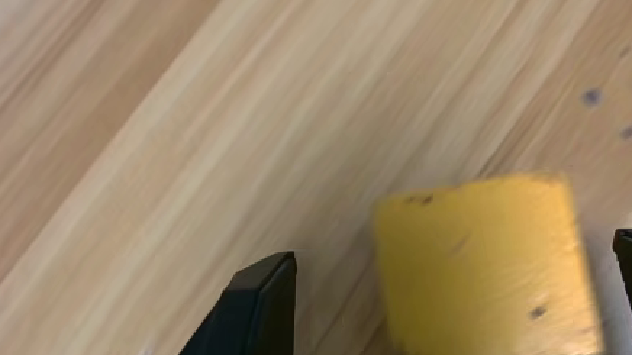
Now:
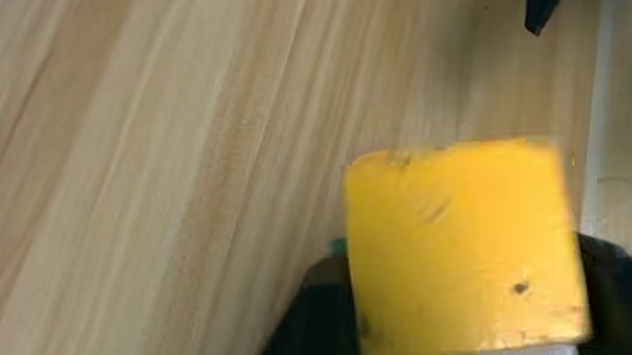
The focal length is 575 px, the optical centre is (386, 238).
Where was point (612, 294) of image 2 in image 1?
on the gripper
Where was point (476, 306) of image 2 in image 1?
moved
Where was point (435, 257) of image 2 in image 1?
moved
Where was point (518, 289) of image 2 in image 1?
moved
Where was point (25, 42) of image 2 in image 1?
out of view
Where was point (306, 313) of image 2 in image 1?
on the gripper
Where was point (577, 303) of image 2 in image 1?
moved
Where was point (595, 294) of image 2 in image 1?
on the gripper
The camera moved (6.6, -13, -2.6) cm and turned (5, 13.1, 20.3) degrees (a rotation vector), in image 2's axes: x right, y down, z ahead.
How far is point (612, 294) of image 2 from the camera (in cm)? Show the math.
In image 1: it moves with the camera, so can't triangulate
Estimated depth ≈ 9.8 cm
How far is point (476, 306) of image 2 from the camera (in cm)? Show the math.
In image 1: it moved, so can't triangulate
Estimated depth ≈ 10.5 cm
